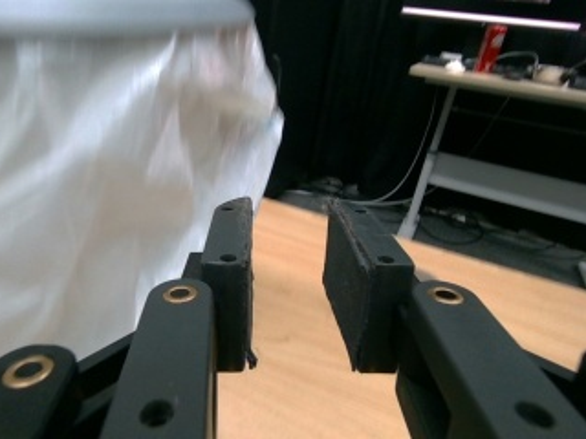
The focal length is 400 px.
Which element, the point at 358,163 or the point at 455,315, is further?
the point at 358,163

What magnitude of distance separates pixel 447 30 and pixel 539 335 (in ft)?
5.367

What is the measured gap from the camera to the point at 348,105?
2059 millimetres

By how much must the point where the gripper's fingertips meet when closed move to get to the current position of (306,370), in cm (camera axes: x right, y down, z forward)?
(1.2, 11.1, 19.9)

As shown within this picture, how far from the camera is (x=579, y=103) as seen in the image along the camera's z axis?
1.198m

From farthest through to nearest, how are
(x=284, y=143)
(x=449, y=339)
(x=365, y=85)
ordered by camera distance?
(x=365, y=85)
(x=284, y=143)
(x=449, y=339)

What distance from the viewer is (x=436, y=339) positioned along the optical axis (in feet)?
0.208

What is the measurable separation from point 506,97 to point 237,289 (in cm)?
182.6

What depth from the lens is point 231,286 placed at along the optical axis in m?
0.075

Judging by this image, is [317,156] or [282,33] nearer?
[282,33]

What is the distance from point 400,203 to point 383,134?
1.161ft

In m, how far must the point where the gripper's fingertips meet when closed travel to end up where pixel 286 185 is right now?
1.914

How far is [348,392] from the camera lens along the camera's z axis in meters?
0.299

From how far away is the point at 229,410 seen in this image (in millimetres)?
270

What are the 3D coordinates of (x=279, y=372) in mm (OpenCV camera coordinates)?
(-11, 117, 305)

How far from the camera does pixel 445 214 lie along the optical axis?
2057mm

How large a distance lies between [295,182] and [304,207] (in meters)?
0.229

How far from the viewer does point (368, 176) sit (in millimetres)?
2105

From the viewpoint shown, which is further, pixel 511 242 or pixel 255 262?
pixel 511 242

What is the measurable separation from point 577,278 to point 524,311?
157.3 centimetres

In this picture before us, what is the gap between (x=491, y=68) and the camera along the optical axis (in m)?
1.341

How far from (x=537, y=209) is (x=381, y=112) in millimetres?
789

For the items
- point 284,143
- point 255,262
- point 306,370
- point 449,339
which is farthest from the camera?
point 284,143

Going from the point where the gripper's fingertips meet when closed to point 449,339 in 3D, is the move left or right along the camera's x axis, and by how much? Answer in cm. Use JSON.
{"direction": "right", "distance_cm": 2.5}

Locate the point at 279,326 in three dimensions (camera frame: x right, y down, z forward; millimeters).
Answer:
(-13, 94, 348)

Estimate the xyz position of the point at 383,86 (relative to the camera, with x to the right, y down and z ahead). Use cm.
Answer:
(42.7, -63.4, 193.9)

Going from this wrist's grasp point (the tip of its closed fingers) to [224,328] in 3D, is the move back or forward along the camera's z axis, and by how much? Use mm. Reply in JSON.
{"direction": "back", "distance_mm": 36}
